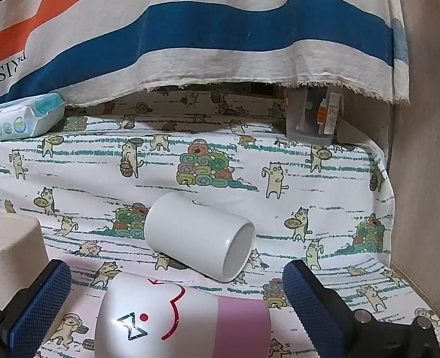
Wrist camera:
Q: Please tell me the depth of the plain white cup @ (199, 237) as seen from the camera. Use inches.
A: I'd estimate 10.5 in.
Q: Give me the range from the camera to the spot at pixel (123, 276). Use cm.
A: The spot at pixel (123, 276) sits about 15.5 cm away.
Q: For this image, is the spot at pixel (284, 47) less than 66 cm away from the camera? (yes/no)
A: Yes.
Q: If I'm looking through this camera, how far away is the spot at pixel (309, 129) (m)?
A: I'd say 0.340 m.
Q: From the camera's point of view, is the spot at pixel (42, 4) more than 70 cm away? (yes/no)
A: No.
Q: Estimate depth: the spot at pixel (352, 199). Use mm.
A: Roughly 374 mm.
